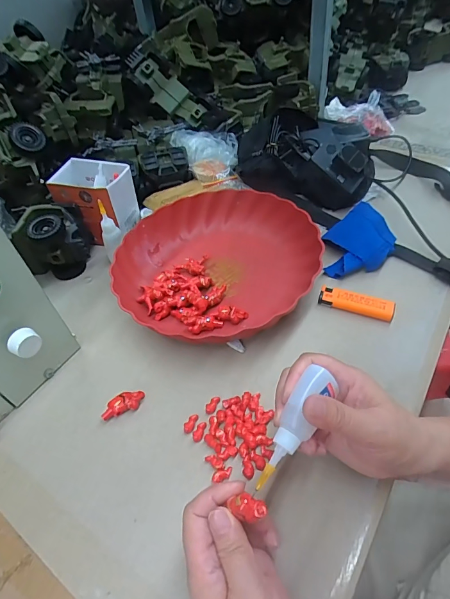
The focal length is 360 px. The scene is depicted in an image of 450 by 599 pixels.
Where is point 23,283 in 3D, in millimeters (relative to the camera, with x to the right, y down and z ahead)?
(-180, -15, 321)

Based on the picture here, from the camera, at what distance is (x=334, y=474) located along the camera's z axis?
295mm

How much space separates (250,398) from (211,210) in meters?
0.283

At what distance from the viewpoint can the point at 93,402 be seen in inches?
14.39

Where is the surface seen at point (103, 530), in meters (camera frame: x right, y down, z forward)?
(-0.095, 0.182, 0.283)

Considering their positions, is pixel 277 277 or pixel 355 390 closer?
pixel 355 390

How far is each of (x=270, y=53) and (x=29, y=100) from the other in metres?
0.567

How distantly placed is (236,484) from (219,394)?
118 mm

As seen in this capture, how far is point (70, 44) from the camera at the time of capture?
0.851 metres

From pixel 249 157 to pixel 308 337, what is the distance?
1.005 feet

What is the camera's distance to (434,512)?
1.192 ft

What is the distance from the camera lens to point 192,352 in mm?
389

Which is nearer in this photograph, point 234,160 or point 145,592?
point 145,592

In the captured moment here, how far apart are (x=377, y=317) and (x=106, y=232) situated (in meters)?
0.350

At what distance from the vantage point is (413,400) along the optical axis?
13.46 inches

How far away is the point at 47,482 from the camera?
1.021 ft

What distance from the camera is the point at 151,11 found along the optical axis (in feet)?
2.891

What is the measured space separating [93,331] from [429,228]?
476 mm

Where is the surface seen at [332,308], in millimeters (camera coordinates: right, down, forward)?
(123, 10, 413)

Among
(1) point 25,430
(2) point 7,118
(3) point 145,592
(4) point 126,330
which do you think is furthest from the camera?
(2) point 7,118

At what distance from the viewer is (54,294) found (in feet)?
1.568

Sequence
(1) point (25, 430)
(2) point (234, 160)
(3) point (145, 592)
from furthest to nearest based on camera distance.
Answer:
(2) point (234, 160) > (1) point (25, 430) > (3) point (145, 592)

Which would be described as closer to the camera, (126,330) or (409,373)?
(409,373)
